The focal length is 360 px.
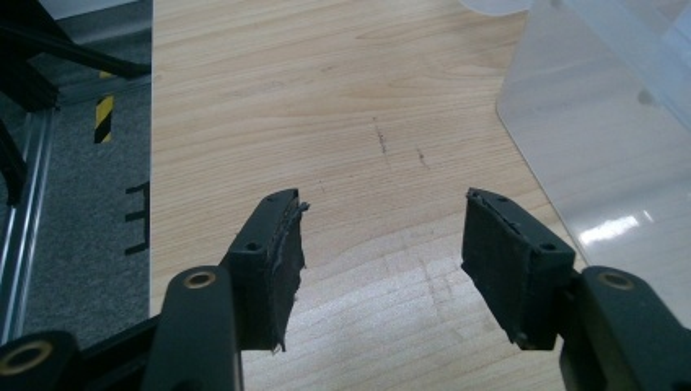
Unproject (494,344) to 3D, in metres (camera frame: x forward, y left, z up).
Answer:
(0.167, -0.070, -0.071)

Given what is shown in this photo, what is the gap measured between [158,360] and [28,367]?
18mm

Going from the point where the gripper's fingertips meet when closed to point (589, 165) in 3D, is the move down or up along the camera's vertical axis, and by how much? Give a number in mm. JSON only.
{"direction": "up", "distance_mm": 21}

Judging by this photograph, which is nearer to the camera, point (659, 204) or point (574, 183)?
point (659, 204)

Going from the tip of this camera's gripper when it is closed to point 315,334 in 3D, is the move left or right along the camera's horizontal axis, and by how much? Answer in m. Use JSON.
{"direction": "left", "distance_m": 0.025}

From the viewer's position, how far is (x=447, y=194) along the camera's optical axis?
0.675ft

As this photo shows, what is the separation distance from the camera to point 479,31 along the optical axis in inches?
10.53

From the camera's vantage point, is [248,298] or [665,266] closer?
[248,298]

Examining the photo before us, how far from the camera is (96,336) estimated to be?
0.790 meters

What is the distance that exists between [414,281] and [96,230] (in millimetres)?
995

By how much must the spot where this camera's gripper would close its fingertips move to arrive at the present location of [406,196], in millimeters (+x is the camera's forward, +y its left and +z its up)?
(94, -26, 7)

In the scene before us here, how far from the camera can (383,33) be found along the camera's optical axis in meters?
0.274

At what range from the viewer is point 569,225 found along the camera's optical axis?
187 mm

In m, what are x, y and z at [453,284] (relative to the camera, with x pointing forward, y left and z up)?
(0.181, -0.055, -0.046)

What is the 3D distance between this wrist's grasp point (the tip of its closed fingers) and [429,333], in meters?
0.089

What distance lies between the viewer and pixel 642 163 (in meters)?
0.134

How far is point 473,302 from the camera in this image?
17.6 centimetres

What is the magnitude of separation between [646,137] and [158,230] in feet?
0.785

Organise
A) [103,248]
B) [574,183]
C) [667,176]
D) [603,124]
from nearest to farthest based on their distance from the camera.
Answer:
[667,176] → [603,124] → [574,183] → [103,248]

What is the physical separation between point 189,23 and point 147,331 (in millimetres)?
305

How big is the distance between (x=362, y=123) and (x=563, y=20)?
12.0 cm

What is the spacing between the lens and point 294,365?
170 mm

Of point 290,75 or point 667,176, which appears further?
point 290,75

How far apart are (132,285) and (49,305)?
0.658ft

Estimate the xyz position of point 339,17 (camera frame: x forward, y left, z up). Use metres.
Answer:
(0.287, 0.005, 0.145)

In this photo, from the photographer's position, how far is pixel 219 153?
0.232 meters

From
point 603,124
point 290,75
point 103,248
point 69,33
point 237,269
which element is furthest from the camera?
point 69,33
